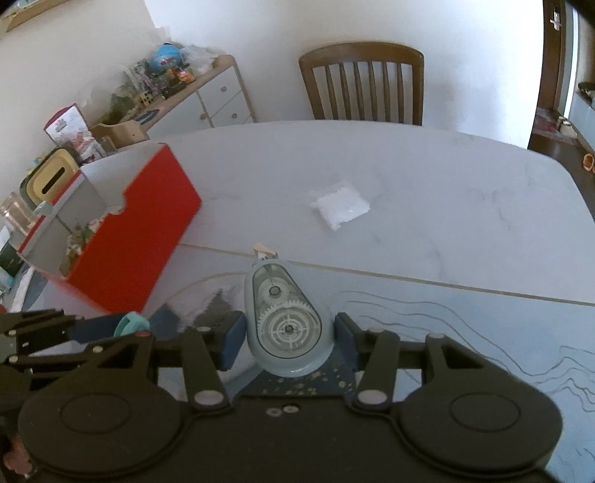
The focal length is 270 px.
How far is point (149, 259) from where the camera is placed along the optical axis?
0.301 metres

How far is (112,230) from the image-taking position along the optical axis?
24.8 centimetres

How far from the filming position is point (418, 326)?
0.212 metres

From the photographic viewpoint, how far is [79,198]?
1.340 ft

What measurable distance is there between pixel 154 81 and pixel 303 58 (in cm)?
63.2

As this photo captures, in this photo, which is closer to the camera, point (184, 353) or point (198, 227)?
point (184, 353)

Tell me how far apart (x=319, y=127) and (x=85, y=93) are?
2.759ft

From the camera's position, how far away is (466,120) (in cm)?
86.9

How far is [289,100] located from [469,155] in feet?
3.164

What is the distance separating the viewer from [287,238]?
0.306 m

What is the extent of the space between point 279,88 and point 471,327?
1.171 metres

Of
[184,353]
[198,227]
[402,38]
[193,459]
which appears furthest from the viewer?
[402,38]

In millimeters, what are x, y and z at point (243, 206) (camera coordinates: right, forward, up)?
(-63, 357, 62)

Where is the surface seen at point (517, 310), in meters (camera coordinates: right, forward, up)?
(0.208, 0.189, -0.052)

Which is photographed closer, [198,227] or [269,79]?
[198,227]

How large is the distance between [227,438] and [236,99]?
1.242 meters

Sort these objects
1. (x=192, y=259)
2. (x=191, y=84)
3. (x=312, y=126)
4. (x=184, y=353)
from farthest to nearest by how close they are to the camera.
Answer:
(x=191, y=84)
(x=312, y=126)
(x=192, y=259)
(x=184, y=353)

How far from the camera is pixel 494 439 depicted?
0.035m

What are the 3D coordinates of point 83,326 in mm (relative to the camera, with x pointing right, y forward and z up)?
(-170, 173, -59)

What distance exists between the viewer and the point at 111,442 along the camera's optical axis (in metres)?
0.036

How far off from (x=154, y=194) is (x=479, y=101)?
1.149 m

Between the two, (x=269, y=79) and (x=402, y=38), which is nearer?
(x=402, y=38)

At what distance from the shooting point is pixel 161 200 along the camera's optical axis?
0.311m
